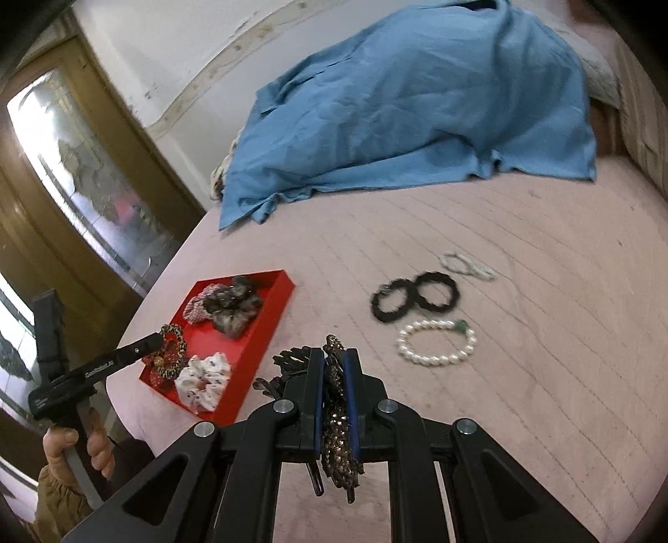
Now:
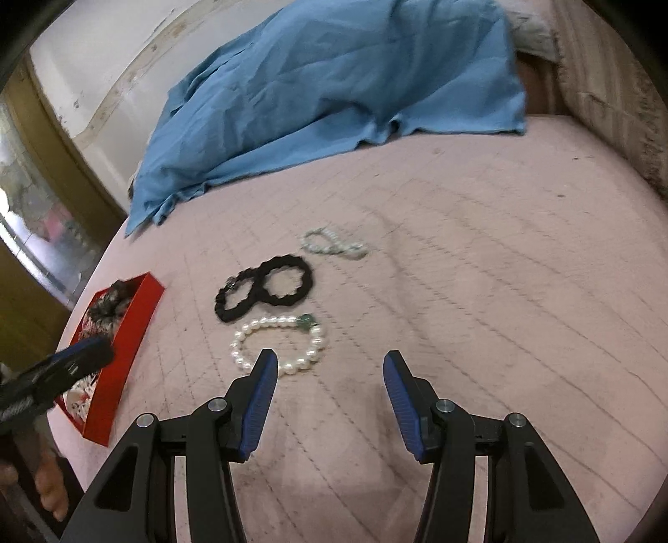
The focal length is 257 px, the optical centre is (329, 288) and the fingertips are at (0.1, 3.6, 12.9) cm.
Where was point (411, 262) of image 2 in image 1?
[527, 288]
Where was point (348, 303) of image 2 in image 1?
[487, 314]
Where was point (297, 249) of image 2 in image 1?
[439, 267]
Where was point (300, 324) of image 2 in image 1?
[457, 327]
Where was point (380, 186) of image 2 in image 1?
[494, 220]
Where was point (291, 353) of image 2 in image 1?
[451, 348]
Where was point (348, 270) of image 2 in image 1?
[483, 289]
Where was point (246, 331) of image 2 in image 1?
[410, 331]
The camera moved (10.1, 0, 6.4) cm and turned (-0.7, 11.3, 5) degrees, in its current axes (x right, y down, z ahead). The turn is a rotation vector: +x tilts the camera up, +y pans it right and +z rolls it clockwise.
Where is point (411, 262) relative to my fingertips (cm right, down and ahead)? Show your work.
Match in image 1: (527, 288)
Lens distortion: too large to triangulate
Estimated depth ≈ 18.7 cm
Right of the camera ≈ 6.2 cm
Down from the camera ≈ -2.0 cm
From the fingertips = (right, down, depth) - fingertips = (6.2, -2.0, 18.7) - (0.1, 3.6, 12.9) = (6.1, -5.6, 5.8) cm
Would the fingertips close on that exact spot? no
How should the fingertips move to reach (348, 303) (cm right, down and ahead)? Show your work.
Match in image 1: (487, 314)
Lens distortion: too large to triangulate
Estimated depth ≈ 18.6 cm
Right of the camera = (x - centre x) × depth / focal length = (348 - 329) × 18.6 / 257 = 1.4 cm
Down from the camera = (y - centre y) × depth / focal length = (303 - 288) × 18.6 / 257 = 1.1 cm
From the fingertips = (right, down, depth) - fingertips = (1.4, 1.1, 18.6) - (0.1, 3.6, 12.9) = (1.3, -2.5, 5.7) cm
Would the fingertips close on that exact spot? no
